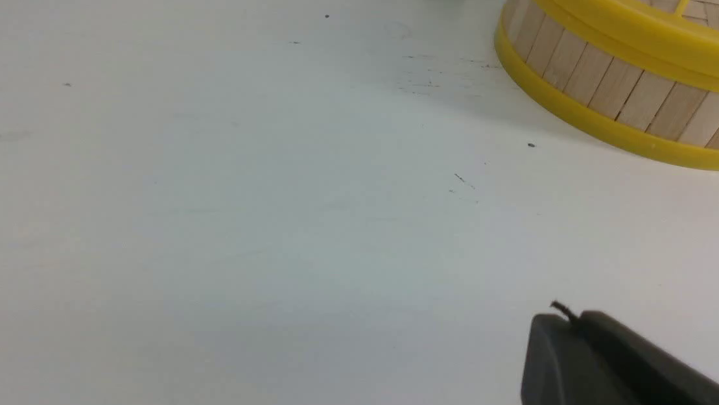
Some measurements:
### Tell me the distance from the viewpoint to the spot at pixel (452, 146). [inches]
about 13.4 inches

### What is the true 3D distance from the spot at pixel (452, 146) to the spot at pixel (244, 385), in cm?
about 18.8 centimeters

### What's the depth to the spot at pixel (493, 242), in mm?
about 291 millimeters

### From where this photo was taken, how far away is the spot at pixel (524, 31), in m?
about 0.392 meters

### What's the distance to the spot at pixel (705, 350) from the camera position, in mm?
about 265 millimeters

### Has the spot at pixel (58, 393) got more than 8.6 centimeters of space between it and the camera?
yes

